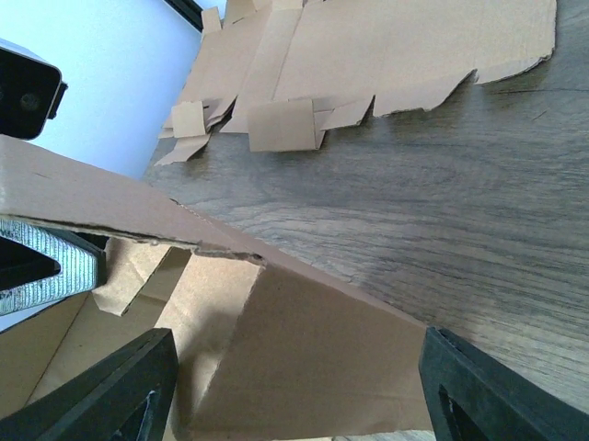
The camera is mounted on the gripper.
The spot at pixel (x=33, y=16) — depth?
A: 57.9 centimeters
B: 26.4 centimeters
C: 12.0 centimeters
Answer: A: 57.9 centimeters
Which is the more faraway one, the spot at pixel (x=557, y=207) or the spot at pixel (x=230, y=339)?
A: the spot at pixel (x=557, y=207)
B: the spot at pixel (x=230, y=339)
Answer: A: the spot at pixel (x=557, y=207)
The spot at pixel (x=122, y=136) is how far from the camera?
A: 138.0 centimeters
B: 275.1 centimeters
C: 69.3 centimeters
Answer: C: 69.3 centimeters
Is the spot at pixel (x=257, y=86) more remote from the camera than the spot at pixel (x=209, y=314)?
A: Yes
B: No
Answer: A: Yes
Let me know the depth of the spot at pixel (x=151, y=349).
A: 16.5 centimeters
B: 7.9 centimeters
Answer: B: 7.9 centimeters
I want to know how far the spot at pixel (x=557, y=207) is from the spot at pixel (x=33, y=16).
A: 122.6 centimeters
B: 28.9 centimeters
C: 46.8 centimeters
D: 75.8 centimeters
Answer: D: 75.8 centimeters
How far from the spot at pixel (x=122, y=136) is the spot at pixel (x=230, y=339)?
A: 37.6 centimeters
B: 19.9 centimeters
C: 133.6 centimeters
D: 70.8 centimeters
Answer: D: 70.8 centimeters
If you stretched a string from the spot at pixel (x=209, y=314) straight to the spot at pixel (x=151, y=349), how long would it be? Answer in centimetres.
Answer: 2.1 centimeters
